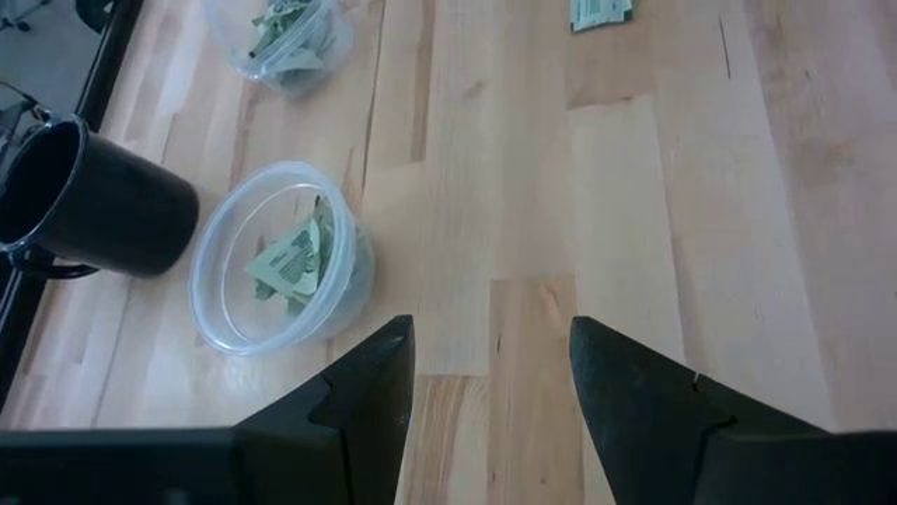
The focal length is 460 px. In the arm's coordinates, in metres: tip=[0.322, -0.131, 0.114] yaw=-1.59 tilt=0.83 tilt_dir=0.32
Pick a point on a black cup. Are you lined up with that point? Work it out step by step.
Black cup: at (84, 211)
Going straight down, the gripper lands at: (560, 393)
Offset right in the image ≈ -0.278 m
Offset up in the image ≈ 0.119 m
Image right, in the arm's axes = (cos(yaw), sin(yaw)) = (cos(-1.59), sin(-1.59)) = (-0.019, -1.000)
Image up, in the arm's axes = (-sin(yaw), cos(yaw)) = (1.000, -0.019)
Move = offset right · image right + offset up · image up = -0.278 · (-0.019, -1.000) + 0.119 · (1.000, -0.019) = (0.124, 0.276) m
Goal = tip + move = (0.322, -0.131) + (0.124, 0.276) = (0.446, 0.145) m
Distance to move = √(0.124² + 0.276²) = 0.303 m
Lined up (within 0.02 m)? 0.303 ≥ 0.02, so no
